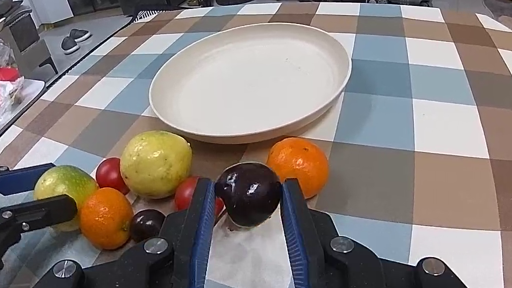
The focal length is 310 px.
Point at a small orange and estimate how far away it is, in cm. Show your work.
Pixel: (300, 159)
Edges: (274, 145), (325, 182)
Span in pixels = √((325 − 274)² + (182 − 145)²) = 63 px
Physical span ≈ 4.0 cm
Distance = focal length × physical span ÷ span in pixels = 310 × 4.0 ÷ 63 = 19.7 cm
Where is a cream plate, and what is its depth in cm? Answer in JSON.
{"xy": [250, 82], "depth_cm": 31.3}
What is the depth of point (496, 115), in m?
0.21
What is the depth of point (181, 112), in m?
0.29
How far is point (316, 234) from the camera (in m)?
0.08
